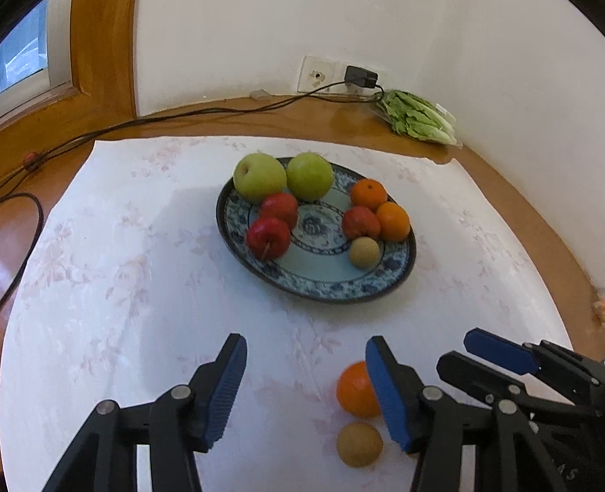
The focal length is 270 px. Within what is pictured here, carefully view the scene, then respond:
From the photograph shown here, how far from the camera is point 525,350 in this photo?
0.382 feet

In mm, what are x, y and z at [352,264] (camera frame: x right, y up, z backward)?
(41, -15, -213)

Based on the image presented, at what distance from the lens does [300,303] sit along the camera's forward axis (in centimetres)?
18.5

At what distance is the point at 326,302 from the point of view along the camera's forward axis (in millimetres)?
167

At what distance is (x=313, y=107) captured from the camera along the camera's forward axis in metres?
0.483

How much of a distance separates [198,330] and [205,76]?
43.8 centimetres

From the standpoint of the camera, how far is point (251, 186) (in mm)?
206

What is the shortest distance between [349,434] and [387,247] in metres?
0.163

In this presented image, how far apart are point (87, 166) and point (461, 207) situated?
0.510 m

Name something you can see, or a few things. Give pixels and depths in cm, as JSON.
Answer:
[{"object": "loose orange", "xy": [355, 388], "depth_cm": 12.5}, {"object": "leafy green lettuce", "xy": [420, 117], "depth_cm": 47.9}, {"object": "round ceramic plate", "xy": [337, 290], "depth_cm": 18.8}, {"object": "glossy wooden tabletop", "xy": [510, 207], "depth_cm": 42.9}, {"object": "white cloth", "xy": [119, 278], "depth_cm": 16.3}]

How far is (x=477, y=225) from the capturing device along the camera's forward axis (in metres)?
0.312

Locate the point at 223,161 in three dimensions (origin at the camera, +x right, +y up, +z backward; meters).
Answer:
(-0.091, 0.099, -0.289)

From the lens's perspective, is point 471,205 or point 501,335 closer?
point 501,335

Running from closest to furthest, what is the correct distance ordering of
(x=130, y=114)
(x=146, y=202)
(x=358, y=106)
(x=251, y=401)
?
(x=251, y=401), (x=146, y=202), (x=130, y=114), (x=358, y=106)

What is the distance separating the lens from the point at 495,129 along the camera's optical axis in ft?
1.729

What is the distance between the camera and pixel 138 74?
0.302m

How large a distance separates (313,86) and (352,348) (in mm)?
552

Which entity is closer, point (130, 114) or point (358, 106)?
point (130, 114)
